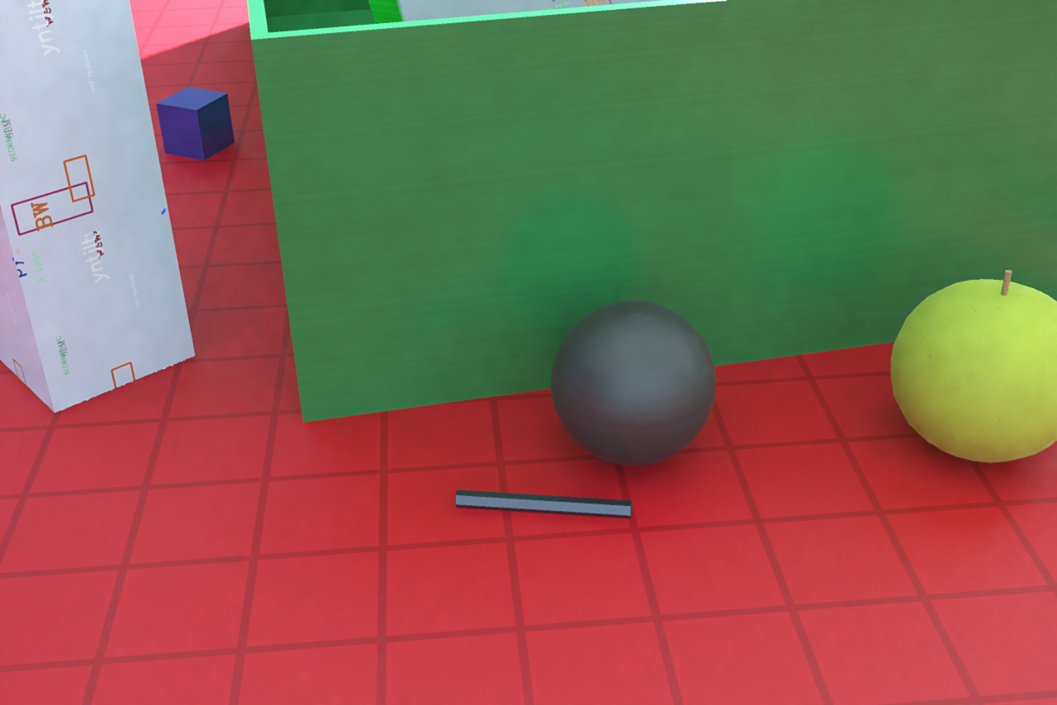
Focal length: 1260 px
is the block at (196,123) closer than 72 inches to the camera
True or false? True
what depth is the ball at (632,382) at Approximately 18.7 inches
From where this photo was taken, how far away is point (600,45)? Approximately 19.2 inches
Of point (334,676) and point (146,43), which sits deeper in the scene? Point (146,43)
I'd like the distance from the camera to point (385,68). Approximately 18.6 inches
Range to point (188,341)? Approximately 23.2 inches
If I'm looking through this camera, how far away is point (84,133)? Approximately 20.2 inches
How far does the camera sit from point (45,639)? Approximately 17.2 inches
